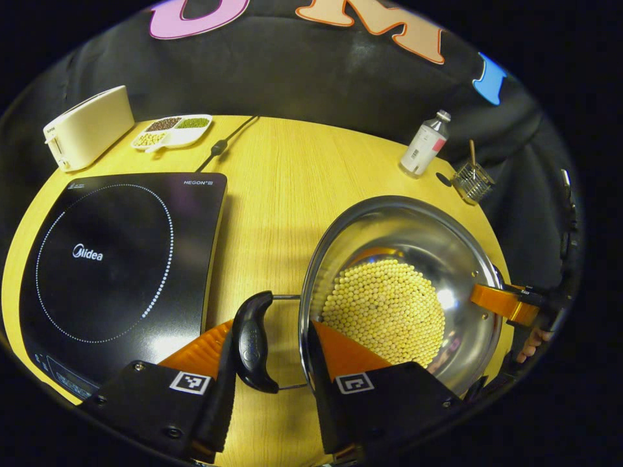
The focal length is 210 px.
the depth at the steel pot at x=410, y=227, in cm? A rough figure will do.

22 centimeters

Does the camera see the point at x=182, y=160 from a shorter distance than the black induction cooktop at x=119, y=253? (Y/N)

N

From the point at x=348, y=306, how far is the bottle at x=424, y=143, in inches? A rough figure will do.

14 inches

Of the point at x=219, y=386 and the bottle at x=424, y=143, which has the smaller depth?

the point at x=219, y=386

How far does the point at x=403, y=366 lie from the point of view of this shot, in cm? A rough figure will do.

7 centimeters

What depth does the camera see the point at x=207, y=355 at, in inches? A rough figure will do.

3 inches

